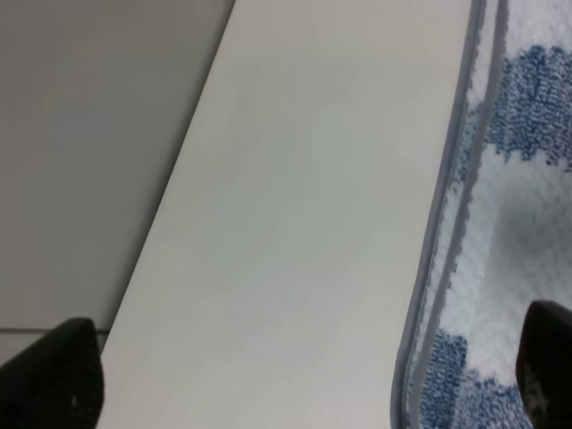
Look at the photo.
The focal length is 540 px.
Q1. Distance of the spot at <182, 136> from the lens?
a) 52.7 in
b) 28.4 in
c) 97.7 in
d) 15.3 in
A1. d

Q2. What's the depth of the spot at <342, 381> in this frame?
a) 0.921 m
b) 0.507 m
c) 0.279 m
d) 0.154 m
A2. c

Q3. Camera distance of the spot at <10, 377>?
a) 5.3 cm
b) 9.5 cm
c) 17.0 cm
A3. b

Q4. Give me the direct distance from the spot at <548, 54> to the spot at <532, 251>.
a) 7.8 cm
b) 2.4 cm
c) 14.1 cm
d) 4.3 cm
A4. a

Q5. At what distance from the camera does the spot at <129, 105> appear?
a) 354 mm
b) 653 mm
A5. a

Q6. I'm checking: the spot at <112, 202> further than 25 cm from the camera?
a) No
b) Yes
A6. b

